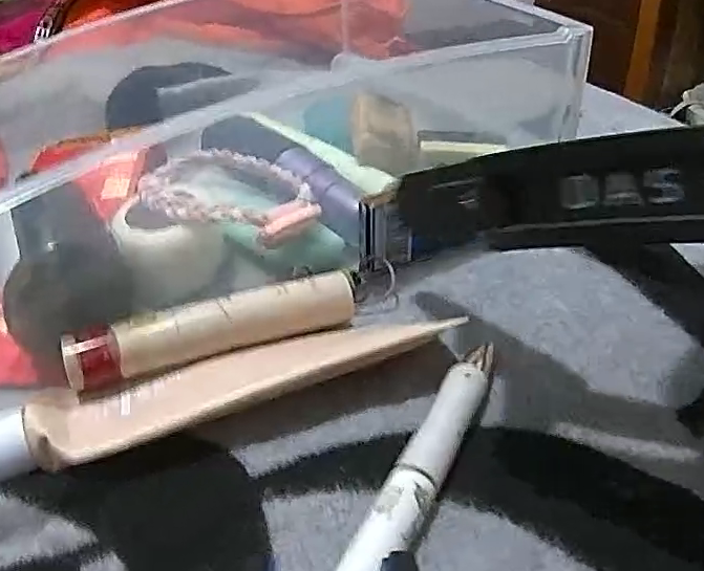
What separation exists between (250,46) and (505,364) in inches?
8.67

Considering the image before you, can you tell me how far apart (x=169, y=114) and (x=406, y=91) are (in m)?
0.161

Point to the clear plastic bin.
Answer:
(228, 81)

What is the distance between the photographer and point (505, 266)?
0.222 metres

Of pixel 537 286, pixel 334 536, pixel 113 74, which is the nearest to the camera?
pixel 334 536

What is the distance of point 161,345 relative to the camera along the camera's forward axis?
0.546 feet

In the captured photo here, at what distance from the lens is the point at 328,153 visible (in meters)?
0.188

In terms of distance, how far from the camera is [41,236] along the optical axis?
14.8cm

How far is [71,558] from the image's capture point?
135 millimetres

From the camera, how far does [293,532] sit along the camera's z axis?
0.461 ft

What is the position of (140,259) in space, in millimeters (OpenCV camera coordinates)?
(-58, -9, 171)

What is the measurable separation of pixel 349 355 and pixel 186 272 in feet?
0.176

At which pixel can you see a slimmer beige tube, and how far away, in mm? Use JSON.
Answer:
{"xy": [217, 332], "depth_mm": 172}

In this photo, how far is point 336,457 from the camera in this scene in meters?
0.158

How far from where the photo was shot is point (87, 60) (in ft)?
0.885

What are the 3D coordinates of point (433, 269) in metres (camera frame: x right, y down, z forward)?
(0.028, -0.006, 0.222)

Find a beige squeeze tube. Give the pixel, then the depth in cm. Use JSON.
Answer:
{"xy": [217, 395], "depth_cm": 16.3}

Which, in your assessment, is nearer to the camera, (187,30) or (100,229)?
(100,229)

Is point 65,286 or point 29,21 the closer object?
point 65,286

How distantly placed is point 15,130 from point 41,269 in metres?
0.151
